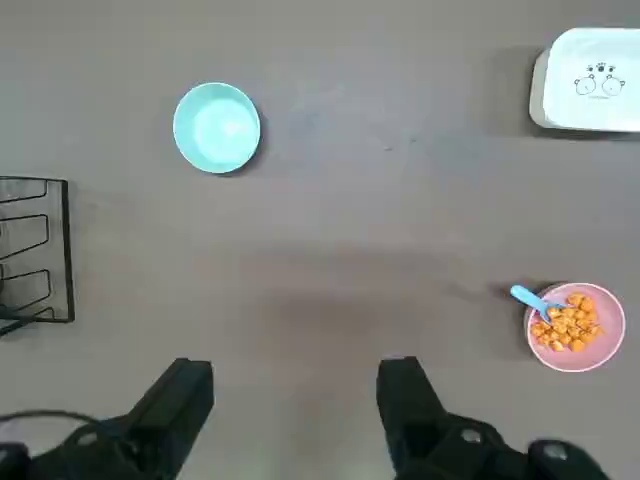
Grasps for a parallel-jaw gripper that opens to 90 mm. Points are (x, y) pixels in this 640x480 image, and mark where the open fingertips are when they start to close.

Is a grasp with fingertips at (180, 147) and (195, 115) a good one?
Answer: No

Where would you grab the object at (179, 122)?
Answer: [[229, 107], [238, 83]]

